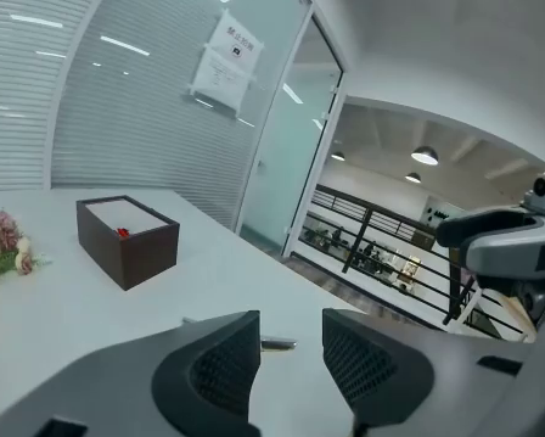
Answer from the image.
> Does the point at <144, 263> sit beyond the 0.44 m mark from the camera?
no
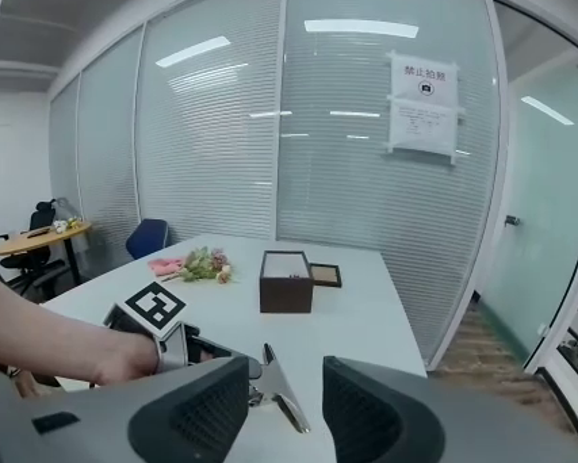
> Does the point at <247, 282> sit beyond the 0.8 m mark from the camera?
no
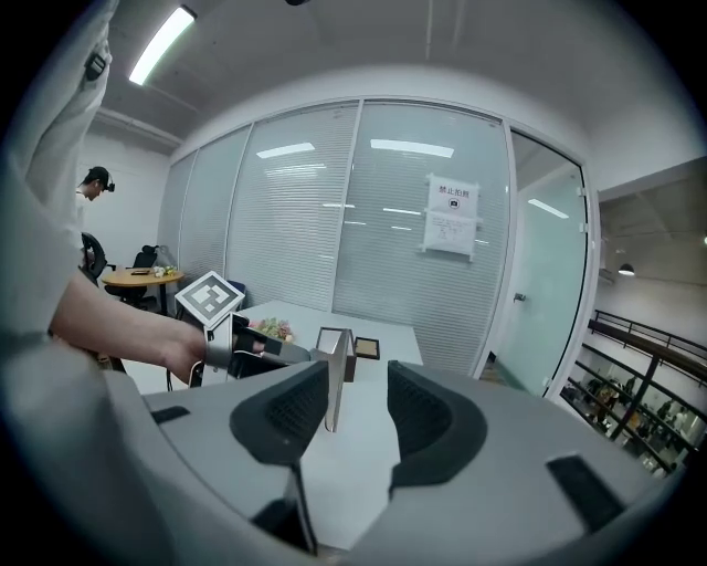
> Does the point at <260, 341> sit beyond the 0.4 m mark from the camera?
no
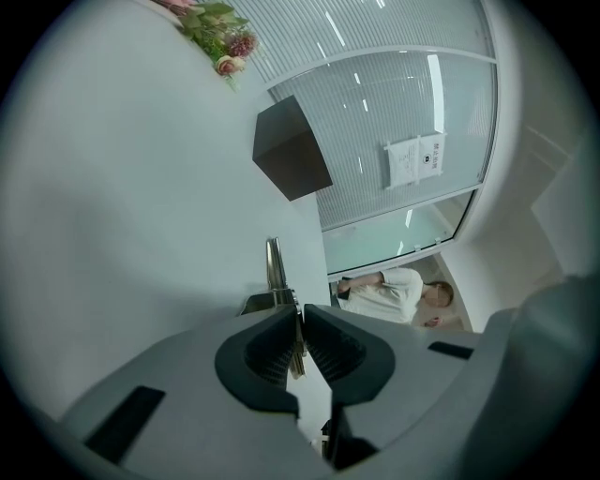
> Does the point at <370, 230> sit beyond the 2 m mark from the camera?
no
